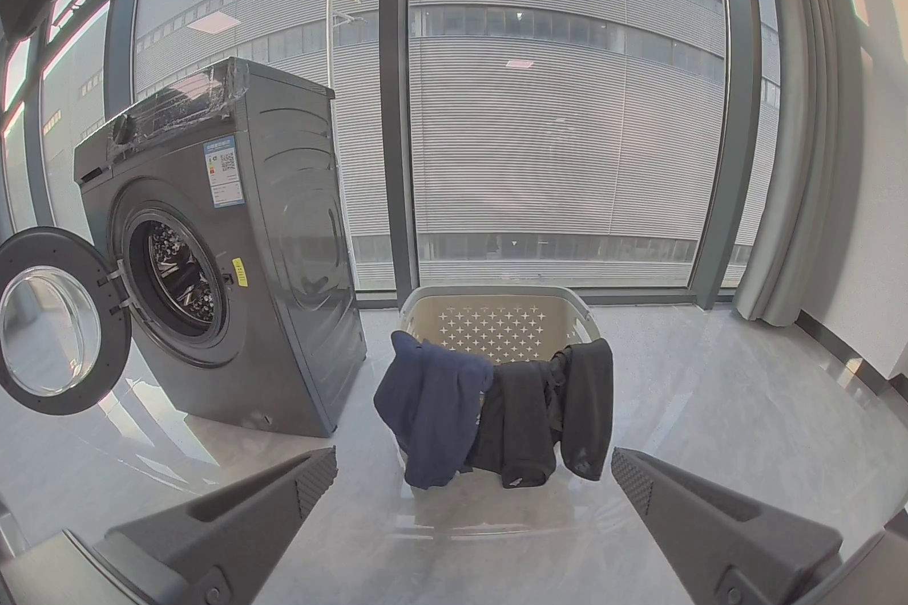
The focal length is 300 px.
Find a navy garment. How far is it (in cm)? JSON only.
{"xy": [431, 406], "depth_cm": 47.3}
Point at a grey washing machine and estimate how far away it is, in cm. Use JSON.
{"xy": [248, 242], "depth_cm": 42.9}
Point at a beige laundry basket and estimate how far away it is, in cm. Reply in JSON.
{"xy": [500, 323], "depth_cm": 73.0}
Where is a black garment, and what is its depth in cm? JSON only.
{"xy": [547, 406], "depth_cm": 48.2}
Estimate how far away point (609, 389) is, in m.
0.472
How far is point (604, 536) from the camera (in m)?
0.472
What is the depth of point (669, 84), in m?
0.926
